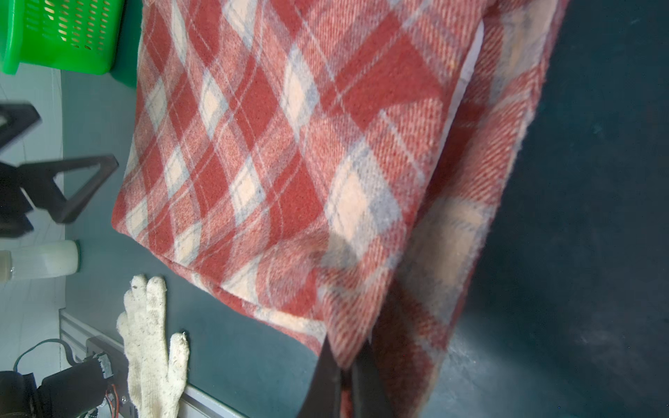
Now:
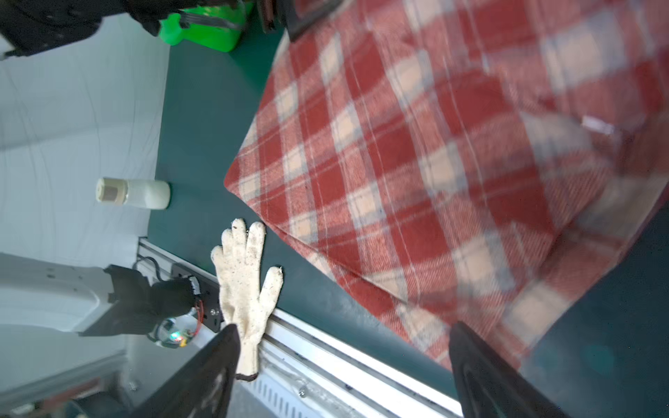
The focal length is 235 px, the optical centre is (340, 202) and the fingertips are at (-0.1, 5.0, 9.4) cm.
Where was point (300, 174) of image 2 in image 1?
[183, 182]
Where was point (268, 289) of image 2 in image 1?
[173, 365]
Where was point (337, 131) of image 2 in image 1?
[205, 113]
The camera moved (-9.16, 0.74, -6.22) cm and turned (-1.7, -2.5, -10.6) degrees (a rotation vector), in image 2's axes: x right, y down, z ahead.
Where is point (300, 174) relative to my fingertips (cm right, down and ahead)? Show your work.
Match in image 1: (183, 182)
Lens distortion: small
Corrected for the turn = (183, 182) rotated by (1.7, 2.5, 10.6) degrees = (203, 149)
Disparity in x = 203 − 300 = -97 px
Pixels from centre = 203 − 340 = -137 px
Depth = (focal length × move right − pixels from centre × move ahead) ÷ disparity = (235 × (-9.16) − (-137) × (-6.22)) ÷ (-97) = (-2152.6 − 852.14) ÷ (-97) = -3004.74 ÷ (-97) = 31.0 cm
Right of the camera ≈ -5.2 cm
Down from the camera ≈ -3.5 cm
Offset = (right, down, depth) − fingertips = (-5.2, -3.5, 31.0) − (-0.1, 5.0, 9.4) = (-5.1, -8.5, 21.6) cm
Between the fingers? no
